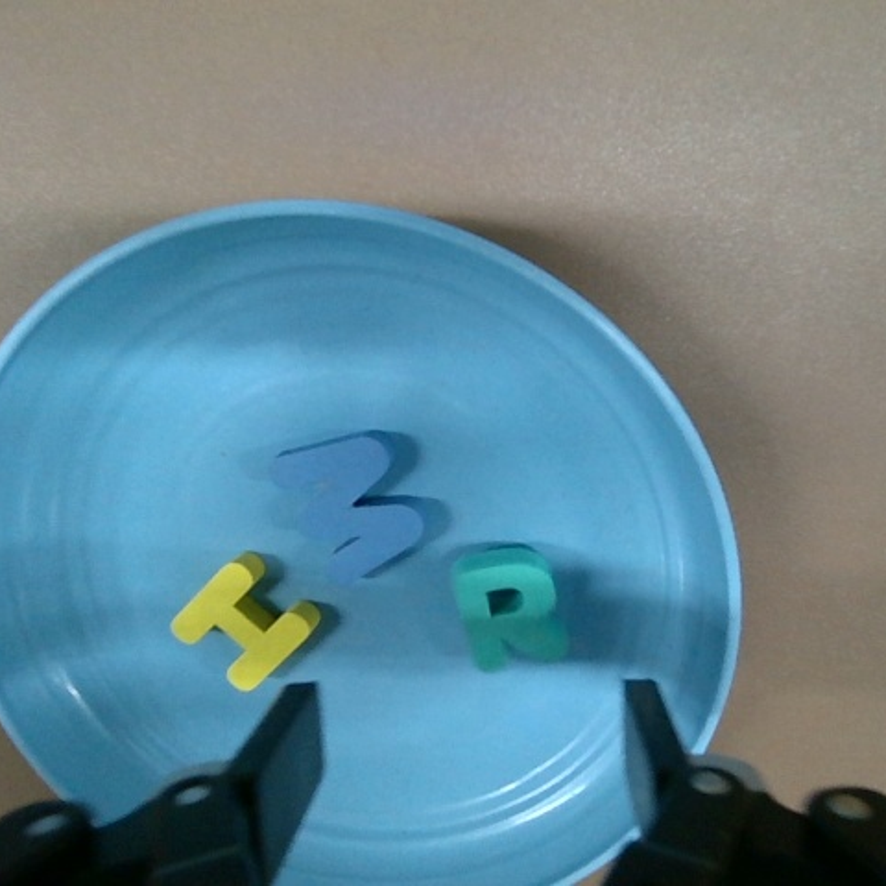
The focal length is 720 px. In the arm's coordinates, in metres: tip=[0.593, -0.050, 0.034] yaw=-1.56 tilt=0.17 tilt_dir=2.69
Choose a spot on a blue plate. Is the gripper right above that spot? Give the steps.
Blue plate: at (148, 353)
Where the gripper would land: (485, 641)
Error right in the image ≈ -0.083 m
Error up in the image ≈ 0.077 m
Image right, in the arm's axes = (cos(yaw), sin(yaw)) = (cos(-1.56), sin(-1.56)) = (0.011, -1.000)
Image up, in the arm's axes = (-sin(yaw), cos(yaw)) = (1.000, 0.011)
Move = error right × image right + error up × image up = -0.083 × (0.011, -1.000) + 0.077 × (1.000, 0.011) = (0.076, 0.084) m
New position = tip + move = (0.593, -0.050) + (0.076, 0.084) = (0.669, 0.034) m
Distance to move = √(0.076² + 0.084²) = 0.113 m
Lined up (within 0.02 m)? 0.113 ≥ 0.02, so no
